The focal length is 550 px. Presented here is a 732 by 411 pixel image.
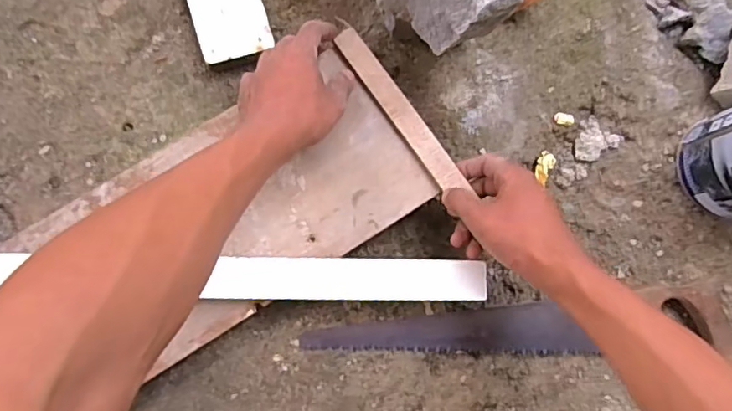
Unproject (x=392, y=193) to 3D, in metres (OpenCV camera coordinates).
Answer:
(0.024, -0.011, 0.495)

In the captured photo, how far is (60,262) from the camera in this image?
0.221 meters

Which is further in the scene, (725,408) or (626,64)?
(626,64)

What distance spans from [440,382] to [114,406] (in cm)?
35.3

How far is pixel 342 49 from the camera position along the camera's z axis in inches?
20.00

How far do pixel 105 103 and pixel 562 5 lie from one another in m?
0.471

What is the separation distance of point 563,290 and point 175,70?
40.0cm

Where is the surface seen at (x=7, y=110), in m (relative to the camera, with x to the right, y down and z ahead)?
(-0.333, -0.088, 0.504)

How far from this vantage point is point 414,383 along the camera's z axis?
1.690ft

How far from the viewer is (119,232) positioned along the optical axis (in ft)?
0.803

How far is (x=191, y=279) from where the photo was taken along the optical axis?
0.276 metres

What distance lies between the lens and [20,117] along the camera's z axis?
1.654 ft

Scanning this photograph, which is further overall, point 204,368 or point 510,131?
point 510,131

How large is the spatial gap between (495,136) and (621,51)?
6.66 inches

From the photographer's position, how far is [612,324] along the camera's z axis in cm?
35.6

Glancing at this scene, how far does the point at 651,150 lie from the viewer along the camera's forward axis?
1.863 feet

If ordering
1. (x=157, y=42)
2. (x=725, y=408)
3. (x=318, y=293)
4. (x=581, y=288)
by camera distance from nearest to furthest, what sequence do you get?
(x=725, y=408), (x=581, y=288), (x=318, y=293), (x=157, y=42)

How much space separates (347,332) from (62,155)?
1.027 ft

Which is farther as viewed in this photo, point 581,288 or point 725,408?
point 581,288

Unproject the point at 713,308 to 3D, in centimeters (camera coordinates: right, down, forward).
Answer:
(33.1, 9.8, 52.5)

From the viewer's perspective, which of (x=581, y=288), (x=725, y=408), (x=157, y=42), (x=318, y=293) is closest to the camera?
(x=725, y=408)

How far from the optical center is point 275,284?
470 mm

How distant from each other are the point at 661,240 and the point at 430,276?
0.258m
